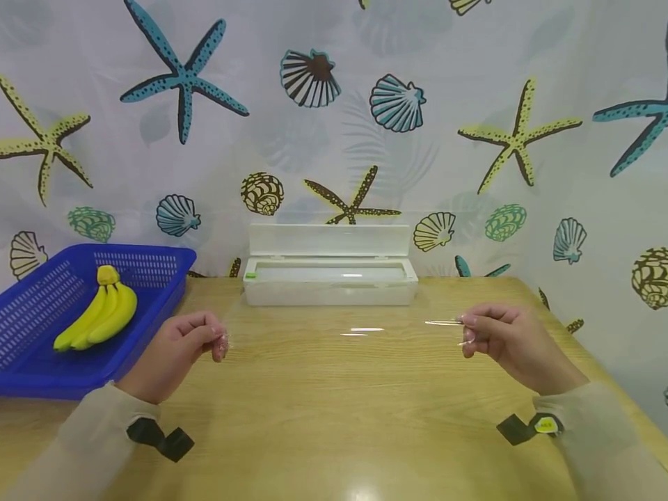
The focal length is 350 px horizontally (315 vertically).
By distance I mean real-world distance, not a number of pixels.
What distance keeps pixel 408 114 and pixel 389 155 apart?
8.2 cm

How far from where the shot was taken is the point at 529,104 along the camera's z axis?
1.980 feet

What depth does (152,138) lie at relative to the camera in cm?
59.2

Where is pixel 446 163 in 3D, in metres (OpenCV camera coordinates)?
(0.211, -0.182, 0.659)

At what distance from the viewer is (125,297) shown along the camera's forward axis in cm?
64.1

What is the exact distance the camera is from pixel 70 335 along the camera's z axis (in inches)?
21.57

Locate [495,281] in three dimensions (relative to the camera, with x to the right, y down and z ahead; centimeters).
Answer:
(37.6, 7.9, 82.1)

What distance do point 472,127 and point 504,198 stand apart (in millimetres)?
181

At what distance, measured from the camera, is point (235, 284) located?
76.1 cm

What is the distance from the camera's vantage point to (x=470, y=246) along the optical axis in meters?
0.779

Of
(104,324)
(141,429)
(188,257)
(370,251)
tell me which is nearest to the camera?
(141,429)

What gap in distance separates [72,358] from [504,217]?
833 millimetres

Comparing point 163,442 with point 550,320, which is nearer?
point 163,442

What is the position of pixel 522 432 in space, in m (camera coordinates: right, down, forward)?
(0.196, 0.210, 0.369)

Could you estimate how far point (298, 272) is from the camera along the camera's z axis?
2.341 ft

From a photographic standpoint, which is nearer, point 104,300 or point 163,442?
point 163,442

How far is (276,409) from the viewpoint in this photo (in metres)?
0.510

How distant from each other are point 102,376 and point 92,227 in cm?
39.0

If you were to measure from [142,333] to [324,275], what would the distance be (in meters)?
0.352

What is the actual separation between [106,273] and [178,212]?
0.182m

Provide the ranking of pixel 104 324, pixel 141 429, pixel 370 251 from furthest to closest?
pixel 370 251 → pixel 104 324 → pixel 141 429

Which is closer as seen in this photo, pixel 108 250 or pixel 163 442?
pixel 163 442

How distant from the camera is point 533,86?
58.6cm
